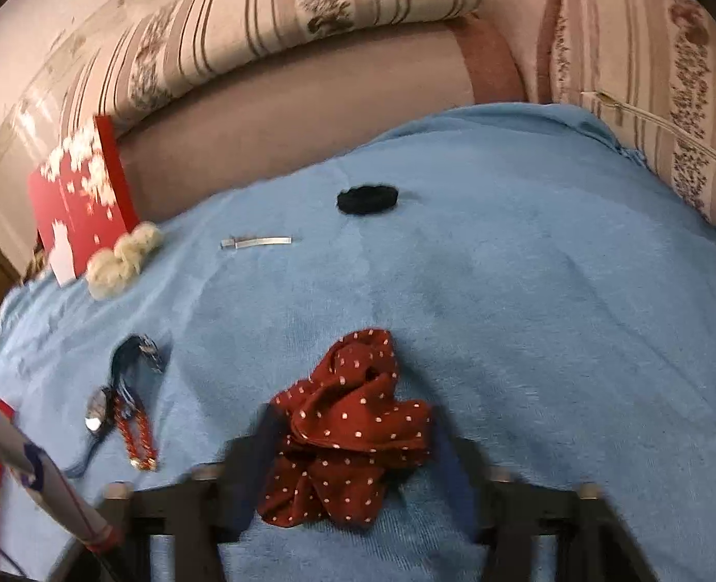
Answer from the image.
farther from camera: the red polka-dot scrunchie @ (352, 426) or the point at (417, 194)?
the point at (417, 194)
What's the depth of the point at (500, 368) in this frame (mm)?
133 millimetres
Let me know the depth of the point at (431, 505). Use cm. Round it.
10 centimetres
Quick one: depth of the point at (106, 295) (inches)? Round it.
12 inches
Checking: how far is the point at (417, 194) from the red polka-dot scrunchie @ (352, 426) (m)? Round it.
0.21 metres
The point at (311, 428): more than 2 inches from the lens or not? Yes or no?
yes
